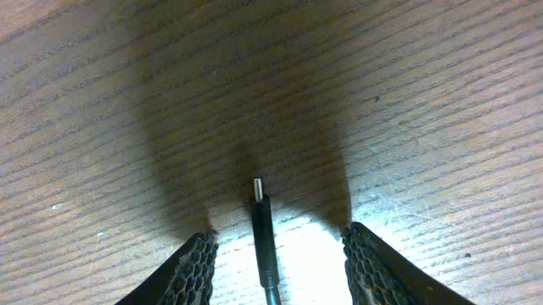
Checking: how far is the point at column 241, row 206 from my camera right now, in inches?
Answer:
About 3.7 inches
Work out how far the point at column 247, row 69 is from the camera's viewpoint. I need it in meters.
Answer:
About 0.080 meters
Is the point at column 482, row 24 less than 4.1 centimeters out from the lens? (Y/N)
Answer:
N
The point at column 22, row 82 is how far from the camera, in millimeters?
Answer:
About 82 millimeters
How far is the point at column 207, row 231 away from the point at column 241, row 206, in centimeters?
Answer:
About 1.6 centimeters
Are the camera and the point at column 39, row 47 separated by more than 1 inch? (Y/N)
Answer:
Y
